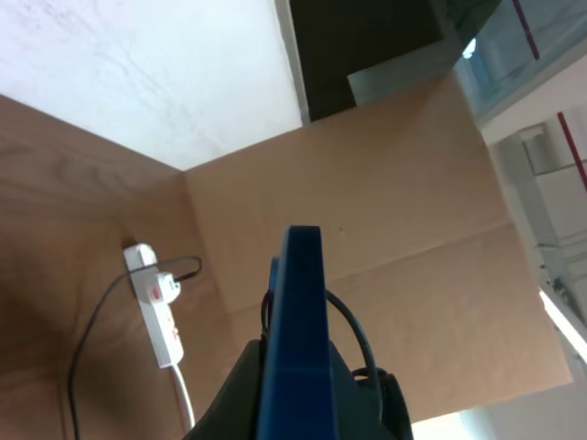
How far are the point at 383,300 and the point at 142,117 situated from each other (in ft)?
2.29

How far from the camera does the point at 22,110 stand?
519 mm

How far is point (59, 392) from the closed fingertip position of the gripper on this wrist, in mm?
444

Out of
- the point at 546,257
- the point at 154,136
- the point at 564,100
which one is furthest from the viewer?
the point at 546,257

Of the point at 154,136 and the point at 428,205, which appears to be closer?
the point at 154,136

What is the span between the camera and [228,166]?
1080 millimetres

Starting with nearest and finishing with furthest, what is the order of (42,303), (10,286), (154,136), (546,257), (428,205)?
(10,286) → (42,303) → (154,136) → (428,205) → (546,257)

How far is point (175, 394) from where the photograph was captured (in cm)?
67.1

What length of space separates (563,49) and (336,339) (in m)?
1.75

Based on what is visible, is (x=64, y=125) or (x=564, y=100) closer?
(x=64, y=125)

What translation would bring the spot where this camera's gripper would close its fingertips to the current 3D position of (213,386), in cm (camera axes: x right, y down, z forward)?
(-16.7, 31.7, 73.7)

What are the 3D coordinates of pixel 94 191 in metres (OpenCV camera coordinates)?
(-0.317, -0.046, 0.631)

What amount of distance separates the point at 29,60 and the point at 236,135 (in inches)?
20.82

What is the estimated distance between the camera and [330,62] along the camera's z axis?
33.23 inches

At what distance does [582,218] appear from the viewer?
9.309ft

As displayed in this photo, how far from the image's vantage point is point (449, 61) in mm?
1014

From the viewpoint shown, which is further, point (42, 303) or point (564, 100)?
point (564, 100)

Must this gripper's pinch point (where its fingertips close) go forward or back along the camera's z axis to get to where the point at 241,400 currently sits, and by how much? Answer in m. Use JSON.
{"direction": "back", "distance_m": 0.031}

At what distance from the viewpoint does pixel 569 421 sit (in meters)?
3.18

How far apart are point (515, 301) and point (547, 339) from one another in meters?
0.12

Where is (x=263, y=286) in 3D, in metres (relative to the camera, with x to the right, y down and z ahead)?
(-0.079, 0.176, 1.050)

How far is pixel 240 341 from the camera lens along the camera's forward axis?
3.466ft

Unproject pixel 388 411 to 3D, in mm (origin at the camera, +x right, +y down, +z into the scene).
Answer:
(67, 134, 278)

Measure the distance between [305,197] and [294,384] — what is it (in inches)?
38.79

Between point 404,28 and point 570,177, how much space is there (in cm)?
269.9

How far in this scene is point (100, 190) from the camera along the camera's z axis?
2.128ft

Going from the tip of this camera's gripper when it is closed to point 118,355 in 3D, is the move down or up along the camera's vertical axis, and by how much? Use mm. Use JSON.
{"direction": "down", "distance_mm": 154}
